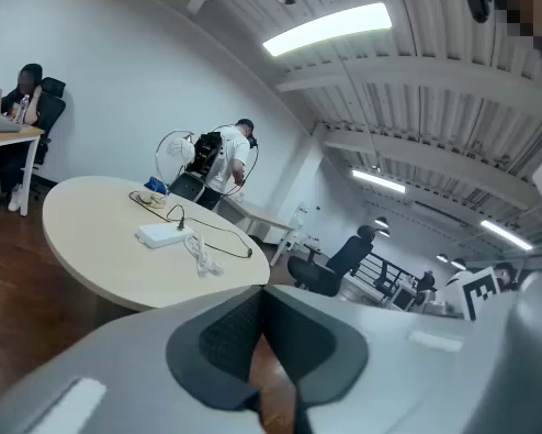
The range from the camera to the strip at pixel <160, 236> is 0.4 m.
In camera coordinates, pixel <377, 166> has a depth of 2.8 m.
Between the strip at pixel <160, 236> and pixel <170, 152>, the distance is 0.4 m.
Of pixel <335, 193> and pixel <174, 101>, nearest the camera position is pixel <174, 101>.
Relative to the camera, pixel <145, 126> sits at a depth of 1.4 m.
